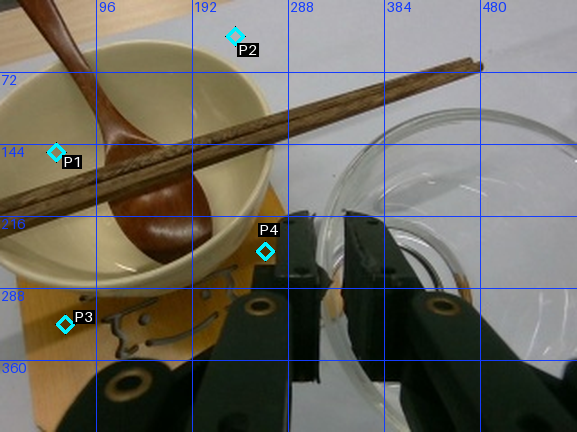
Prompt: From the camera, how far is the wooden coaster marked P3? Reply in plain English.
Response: In this image, the depth of the wooden coaster marked P3 is roughly 7.4 in.

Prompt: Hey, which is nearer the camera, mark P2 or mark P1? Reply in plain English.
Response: Of mark P2 and mark P1, the lower depth value goes to mark P1.

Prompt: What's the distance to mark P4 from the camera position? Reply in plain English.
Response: Mark P4 lies at roughly 8.1 in from the camera.

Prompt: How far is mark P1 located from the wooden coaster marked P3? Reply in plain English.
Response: The real-world distance between mark P1 and the wooden coaster marked P3 is approximately 3.3 in.

